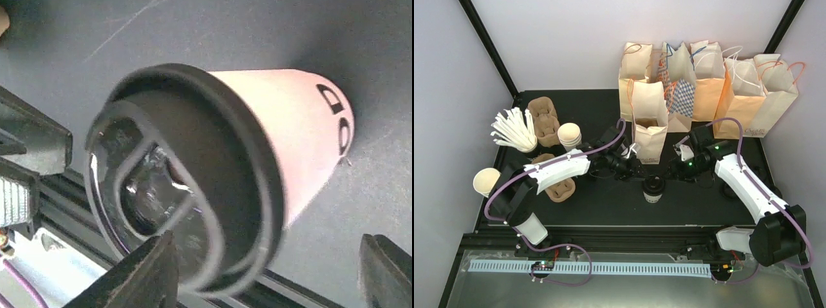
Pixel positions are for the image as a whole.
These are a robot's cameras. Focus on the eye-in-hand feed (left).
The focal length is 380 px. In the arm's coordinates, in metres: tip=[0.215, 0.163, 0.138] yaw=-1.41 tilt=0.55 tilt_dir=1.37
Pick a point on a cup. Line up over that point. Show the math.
Cup: at (270, 139)
Going straight down, the gripper lands at: (389, 124)
Offset right in the picture ≈ -0.018 m
Offset up in the picture ≈ 0.018 m (measured parallel to the ground, though from here the point appears below the landing spot)
Picture right, in the arm's axes = (cos(yaw), sin(yaw)) = (cos(-1.41), sin(-1.41)) = (0.160, -0.987)
Picture up, in the arm's axes = (-sin(yaw), cos(yaw)) = (0.987, 0.160)
Move = offset right × picture right + offset up × picture up = -0.018 × (0.160, -0.987) + 0.018 × (0.987, 0.160) = (0.015, 0.021) m
Goal = tip + move = (0.215, 0.163) + (0.015, 0.021) = (0.230, 0.184) m
Distance to move = √(0.015² + 0.021²) = 0.026 m
Lined up already (within 0.02 m)? 0.026 ≥ 0.02, so no
